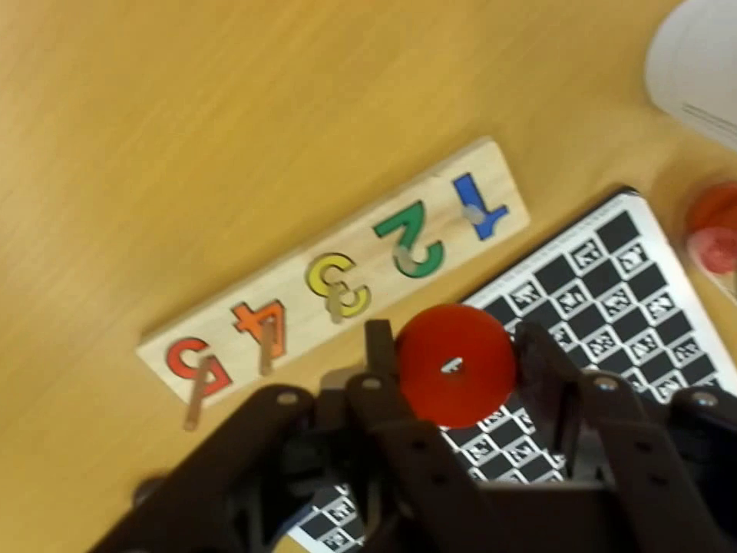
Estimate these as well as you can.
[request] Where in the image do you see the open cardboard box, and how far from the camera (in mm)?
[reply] I don't see the open cardboard box anywhere in the frame.
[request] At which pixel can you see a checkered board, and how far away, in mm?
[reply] <616, 296>, 333 millimetres
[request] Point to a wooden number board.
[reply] <363, 256>
